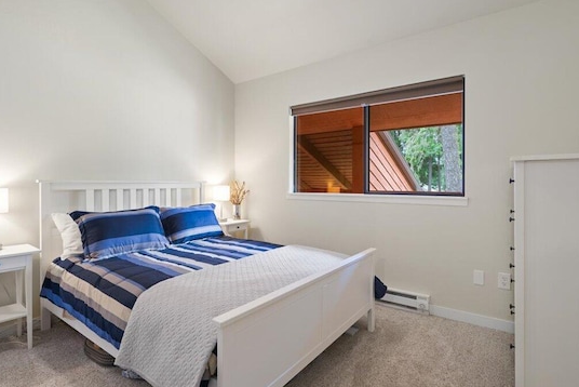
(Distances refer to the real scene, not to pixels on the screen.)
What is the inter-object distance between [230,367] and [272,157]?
286 centimetres

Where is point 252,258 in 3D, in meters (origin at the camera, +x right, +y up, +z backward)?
(-0.27, -0.46, -2.36)

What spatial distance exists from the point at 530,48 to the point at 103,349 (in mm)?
3570

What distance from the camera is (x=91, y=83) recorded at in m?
2.92

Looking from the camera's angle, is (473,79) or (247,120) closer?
(473,79)

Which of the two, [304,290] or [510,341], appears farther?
[510,341]

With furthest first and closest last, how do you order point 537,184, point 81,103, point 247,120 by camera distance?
point 247,120, point 81,103, point 537,184

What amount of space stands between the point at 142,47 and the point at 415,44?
2628 millimetres

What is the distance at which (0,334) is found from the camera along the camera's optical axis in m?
2.44

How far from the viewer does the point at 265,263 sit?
225 centimetres

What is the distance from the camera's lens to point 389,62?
3100mm

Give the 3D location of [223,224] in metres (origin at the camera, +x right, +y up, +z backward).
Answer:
(-0.75, -0.34, -3.71)

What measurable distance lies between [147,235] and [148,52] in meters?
1.93

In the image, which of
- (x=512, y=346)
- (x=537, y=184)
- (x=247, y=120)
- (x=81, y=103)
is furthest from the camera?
(x=247, y=120)

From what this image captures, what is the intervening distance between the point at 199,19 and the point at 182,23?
0.24m

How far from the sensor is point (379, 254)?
3.22 m

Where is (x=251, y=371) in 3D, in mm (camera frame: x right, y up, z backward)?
(-167, -762, -1451)

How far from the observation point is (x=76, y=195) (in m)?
2.88

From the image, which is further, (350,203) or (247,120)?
(247,120)

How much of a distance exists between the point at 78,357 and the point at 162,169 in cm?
191

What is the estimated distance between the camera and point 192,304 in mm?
1543

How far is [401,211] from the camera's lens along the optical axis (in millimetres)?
3088

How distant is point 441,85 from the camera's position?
2885mm
